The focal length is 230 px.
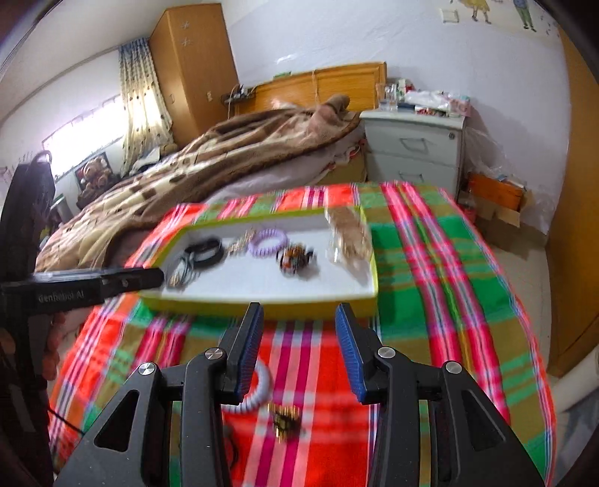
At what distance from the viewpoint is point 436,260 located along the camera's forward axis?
22.5 centimetres

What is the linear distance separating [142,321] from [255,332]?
227 millimetres

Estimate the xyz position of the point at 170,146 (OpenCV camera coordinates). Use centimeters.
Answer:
(-135.5, -112.0, 199.4)

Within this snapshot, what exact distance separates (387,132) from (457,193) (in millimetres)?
360

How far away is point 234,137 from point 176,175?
0.542 meters

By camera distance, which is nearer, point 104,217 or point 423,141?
point 423,141

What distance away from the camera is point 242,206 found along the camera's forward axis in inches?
16.29

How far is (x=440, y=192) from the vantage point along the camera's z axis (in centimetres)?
34.1

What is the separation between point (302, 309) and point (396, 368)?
0.427ft

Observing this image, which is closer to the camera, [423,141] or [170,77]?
[423,141]

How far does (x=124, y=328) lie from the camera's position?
22.4 centimetres

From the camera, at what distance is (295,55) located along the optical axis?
1215 mm

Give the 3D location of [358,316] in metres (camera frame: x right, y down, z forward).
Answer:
(0.054, 0.057, 0.193)

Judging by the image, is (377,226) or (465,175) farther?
(465,175)

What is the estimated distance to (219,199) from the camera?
579 mm

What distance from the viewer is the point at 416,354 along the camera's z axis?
0.156 m

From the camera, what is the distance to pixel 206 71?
1466 millimetres
